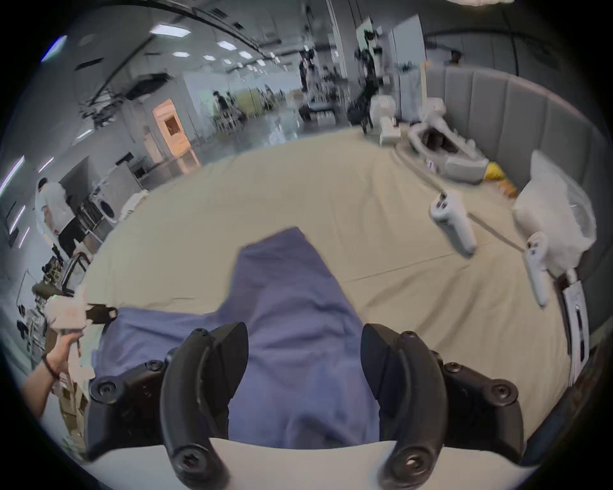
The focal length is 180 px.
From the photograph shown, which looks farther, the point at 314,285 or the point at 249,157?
the point at 249,157

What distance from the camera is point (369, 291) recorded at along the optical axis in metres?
0.228

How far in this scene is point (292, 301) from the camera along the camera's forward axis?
236 mm

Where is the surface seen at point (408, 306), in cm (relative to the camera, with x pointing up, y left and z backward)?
(-7.9, -13.0, -20.1)

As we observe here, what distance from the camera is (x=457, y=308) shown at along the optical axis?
17.7 cm

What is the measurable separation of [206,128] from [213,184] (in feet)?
21.899

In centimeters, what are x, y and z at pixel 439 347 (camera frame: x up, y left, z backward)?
(-12.3, -15.9, -15.5)

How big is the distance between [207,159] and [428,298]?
13.038 ft

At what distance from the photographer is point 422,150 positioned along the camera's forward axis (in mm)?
400

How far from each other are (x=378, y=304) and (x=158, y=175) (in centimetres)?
607.0

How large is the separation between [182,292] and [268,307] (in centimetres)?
18.7

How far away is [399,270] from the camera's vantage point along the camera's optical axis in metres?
0.238

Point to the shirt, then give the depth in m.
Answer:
(291,297), 0.239 m

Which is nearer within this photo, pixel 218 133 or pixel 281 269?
pixel 281 269

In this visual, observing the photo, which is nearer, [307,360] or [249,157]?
[307,360]

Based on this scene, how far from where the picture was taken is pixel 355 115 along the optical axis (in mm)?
1878

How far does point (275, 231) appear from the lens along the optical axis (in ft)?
1.128

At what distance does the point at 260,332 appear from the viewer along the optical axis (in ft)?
0.705
